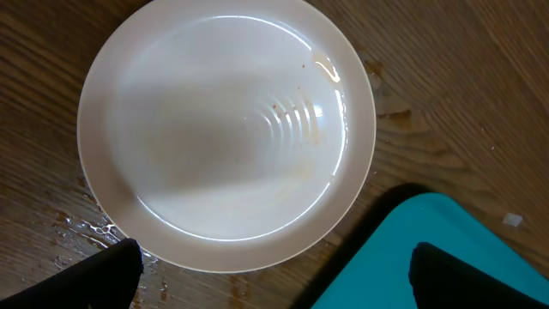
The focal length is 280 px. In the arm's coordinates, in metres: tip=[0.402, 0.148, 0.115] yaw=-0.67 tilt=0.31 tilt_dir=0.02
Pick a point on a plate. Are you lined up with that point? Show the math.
Plate: at (227, 129)
Where the gripper would land: (237, 162)
Gap right in the image ≈ -0.006 m
Gap up in the image ≈ 0.025 m
Image right, in the arm's axes = (cos(yaw), sin(yaw)) = (cos(-0.67), sin(-0.67)) = (0.784, -0.621)
Image up, in the arm's axes = (-sin(yaw), cos(yaw)) = (0.621, 0.784)
Move = gap right · image right + gap up · image up = -0.006 · (0.784, -0.621) + 0.025 · (0.621, 0.784) = (0.011, 0.023) m
New position = tip + move = (0.402, 0.148) + (0.011, 0.023) = (0.413, 0.171) m
Length of the move = √(0.011² + 0.023²) = 0.025 m
Lined up (within 0.02 m)? 0.025 ≥ 0.02, so no
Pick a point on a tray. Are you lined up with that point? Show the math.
Tray: at (403, 236)
Where the gripper would land: (237, 162)
Gap right in the image ≈ 0.157 m
Gap up in the image ≈ -0.084 m
Image right, in the arm's axes = (cos(yaw), sin(yaw)) = (cos(-0.67), sin(-0.67)) = (0.784, -0.621)
Image up, in the arm's axes = (-sin(yaw), cos(yaw)) = (0.621, 0.784)
Move = gap right · image right + gap up · image up = 0.157 · (0.784, -0.621) + (-0.084) · (0.621, 0.784) = (0.071, -0.163) m
New position = tip + move = (0.402, 0.148) + (0.071, -0.163) = (0.473, -0.015) m
Length of the move = √(0.071² + (-0.163)²) = 0.178 m
Lined up (within 0.02 m)? 0.178 ≥ 0.02, so no
